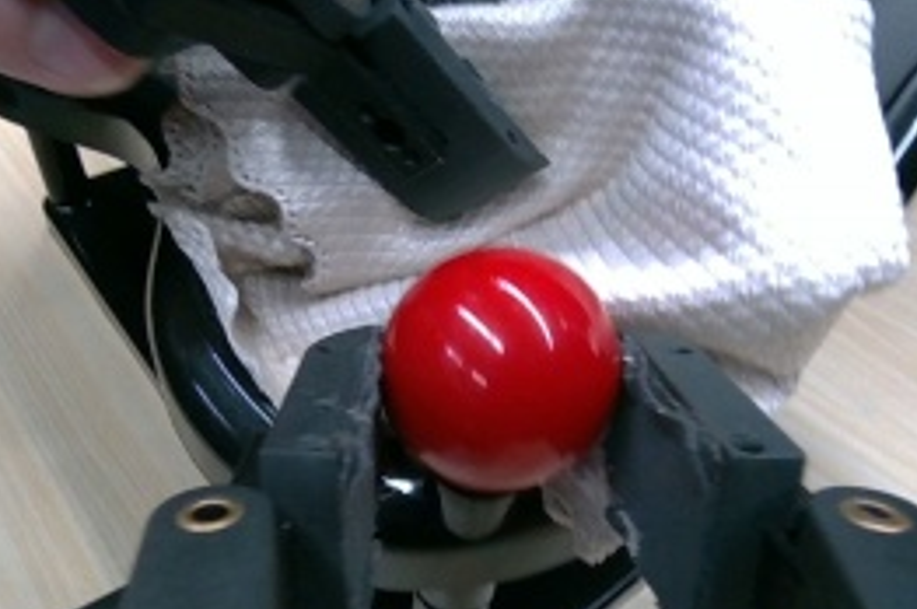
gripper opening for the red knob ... 2.6 centimeters
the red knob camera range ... 8.1 centimeters
